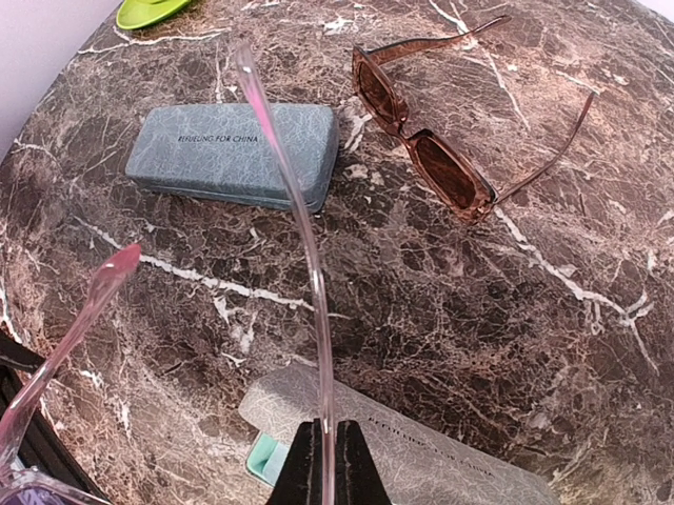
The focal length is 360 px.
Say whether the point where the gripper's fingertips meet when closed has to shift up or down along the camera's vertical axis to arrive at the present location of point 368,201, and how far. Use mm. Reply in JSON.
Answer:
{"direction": "up", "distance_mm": 86}

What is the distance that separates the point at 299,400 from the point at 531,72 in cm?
29.0

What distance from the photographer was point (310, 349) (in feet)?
0.71

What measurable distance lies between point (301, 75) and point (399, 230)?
0.16 m

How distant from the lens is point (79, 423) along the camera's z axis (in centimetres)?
23.7

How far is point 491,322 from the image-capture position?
0.20 m

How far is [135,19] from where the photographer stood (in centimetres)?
35.4

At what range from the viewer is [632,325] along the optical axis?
17.6cm

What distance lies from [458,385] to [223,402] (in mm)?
150

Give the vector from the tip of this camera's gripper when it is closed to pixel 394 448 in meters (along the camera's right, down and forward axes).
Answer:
(0.026, 0.025, 0.032)

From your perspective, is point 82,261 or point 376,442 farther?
point 82,261

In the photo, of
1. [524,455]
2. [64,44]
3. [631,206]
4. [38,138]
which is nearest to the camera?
[524,455]

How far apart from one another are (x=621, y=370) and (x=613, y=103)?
0.687 ft

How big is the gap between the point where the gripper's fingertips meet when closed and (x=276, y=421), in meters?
0.04

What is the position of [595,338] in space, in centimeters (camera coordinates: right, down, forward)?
(17.0, 5.4, 18.1)

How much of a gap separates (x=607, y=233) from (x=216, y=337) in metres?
0.28

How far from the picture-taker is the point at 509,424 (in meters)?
0.18

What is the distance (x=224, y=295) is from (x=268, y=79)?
18.4cm

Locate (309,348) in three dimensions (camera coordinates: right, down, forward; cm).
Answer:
(-1.1, 5.9, 21.8)

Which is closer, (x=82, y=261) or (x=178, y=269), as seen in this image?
(x=178, y=269)

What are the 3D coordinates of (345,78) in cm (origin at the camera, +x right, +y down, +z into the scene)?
(1.5, -14.0, 26.7)

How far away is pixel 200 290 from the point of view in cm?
24.3

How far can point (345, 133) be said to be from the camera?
0.25 m

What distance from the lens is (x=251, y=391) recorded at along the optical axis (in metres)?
0.14

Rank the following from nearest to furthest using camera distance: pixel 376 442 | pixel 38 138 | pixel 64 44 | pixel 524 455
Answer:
pixel 376 442 → pixel 524 455 → pixel 38 138 → pixel 64 44

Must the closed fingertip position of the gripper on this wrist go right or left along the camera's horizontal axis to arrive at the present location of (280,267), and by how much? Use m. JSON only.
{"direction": "left", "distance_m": 0.031}

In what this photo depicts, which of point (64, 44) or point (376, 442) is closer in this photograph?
point (376, 442)
